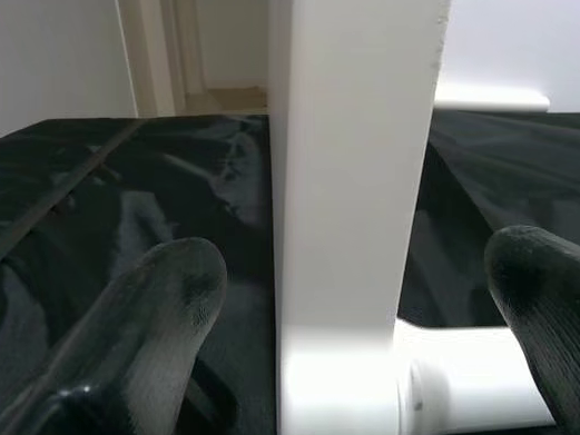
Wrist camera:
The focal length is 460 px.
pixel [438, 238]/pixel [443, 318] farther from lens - Pixel [438, 238].
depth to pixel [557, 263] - 3.0 inches.
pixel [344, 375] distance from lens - 6.1 inches.
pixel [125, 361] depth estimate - 2.5 inches.
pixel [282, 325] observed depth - 6.2 inches.
